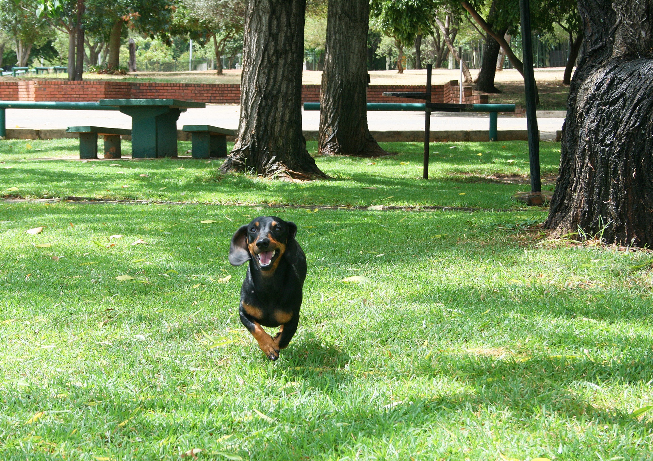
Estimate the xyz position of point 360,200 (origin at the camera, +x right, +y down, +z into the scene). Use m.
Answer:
(0.42, -0.37, 7.80)

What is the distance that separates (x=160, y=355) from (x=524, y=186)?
741cm

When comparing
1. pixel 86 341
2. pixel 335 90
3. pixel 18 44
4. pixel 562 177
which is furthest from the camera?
pixel 18 44

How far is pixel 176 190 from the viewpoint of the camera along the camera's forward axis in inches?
331

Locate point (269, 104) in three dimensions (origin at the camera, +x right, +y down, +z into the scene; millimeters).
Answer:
(-808, -1776, 8945)

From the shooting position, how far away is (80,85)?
2761cm

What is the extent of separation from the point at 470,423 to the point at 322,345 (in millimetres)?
1052

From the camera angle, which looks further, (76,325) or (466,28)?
(466,28)

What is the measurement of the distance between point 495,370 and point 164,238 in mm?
3534

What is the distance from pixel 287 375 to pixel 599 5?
3.83 m

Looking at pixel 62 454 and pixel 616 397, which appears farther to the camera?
pixel 616 397

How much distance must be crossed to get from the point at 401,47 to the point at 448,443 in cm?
4637

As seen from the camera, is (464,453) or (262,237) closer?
(464,453)

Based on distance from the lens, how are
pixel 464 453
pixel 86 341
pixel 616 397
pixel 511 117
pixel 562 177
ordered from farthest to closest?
pixel 511 117 > pixel 562 177 > pixel 86 341 > pixel 616 397 > pixel 464 453

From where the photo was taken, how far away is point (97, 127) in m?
11.8

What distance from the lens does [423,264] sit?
4629 mm

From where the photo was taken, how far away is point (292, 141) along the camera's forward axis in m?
9.21

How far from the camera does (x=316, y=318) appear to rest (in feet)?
11.8

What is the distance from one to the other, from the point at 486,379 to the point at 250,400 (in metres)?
1.00

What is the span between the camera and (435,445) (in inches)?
85.2

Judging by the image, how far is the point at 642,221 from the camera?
4605mm

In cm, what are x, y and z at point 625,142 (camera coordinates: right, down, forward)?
(216, -63, 456)

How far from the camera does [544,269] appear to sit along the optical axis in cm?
435
